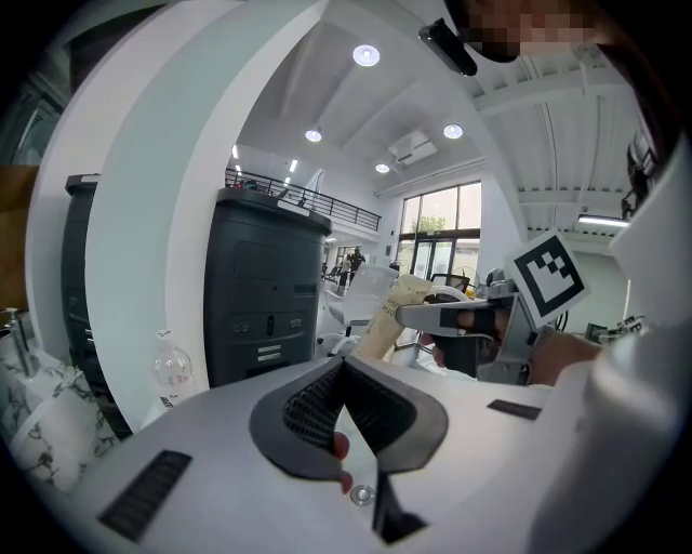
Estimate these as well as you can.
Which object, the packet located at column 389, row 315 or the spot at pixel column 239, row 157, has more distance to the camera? the spot at pixel column 239, row 157
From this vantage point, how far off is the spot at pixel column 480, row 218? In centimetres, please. 384 centimetres
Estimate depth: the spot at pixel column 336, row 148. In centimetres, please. 508 centimetres
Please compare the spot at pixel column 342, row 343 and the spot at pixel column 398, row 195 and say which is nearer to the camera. the spot at pixel column 342, row 343
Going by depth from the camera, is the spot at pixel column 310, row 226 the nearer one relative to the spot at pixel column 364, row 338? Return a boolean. false
